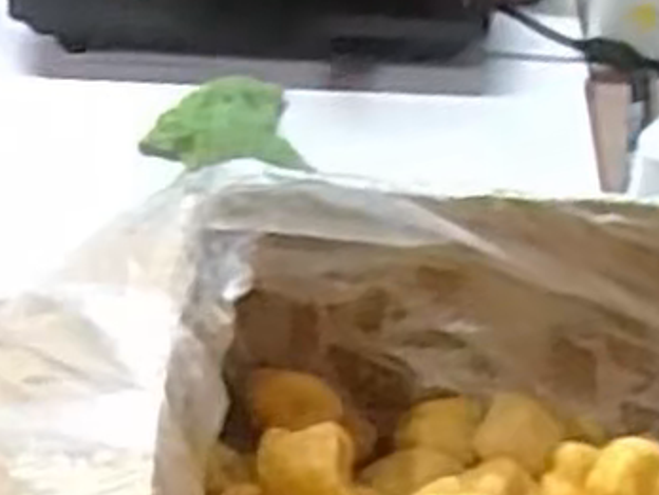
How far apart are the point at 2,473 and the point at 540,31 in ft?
2.069

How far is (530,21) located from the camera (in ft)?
3.411

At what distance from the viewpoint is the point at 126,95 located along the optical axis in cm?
100.6

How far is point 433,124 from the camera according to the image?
3.255ft

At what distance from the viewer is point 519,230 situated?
0.657 m

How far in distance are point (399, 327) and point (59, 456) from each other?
229 millimetres

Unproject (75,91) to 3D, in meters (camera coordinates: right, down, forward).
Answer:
(-0.188, -0.115, 1.012)

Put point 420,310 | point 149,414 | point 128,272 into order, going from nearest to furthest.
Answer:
point 149,414 < point 128,272 < point 420,310

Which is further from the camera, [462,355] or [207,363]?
[462,355]

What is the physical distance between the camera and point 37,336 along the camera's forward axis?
2.032 feet

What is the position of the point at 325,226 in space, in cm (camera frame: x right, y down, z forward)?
(-0.2, -1.0, 63.3)

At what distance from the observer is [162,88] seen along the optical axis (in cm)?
99.6

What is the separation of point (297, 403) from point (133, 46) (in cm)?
40.3

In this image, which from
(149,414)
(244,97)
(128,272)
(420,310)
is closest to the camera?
(149,414)

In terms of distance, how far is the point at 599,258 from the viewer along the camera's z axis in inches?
26.48

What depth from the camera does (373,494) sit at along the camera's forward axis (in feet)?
2.224

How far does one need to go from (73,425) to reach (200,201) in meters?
0.116

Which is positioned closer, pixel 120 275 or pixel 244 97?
pixel 120 275

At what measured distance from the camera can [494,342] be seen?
28.14 inches

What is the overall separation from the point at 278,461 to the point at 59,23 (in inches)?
18.79

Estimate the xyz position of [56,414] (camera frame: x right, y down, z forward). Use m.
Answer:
(-0.110, 0.067, 0.554)

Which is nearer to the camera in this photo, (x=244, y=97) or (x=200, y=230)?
(x=200, y=230)

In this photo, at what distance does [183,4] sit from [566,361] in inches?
16.59
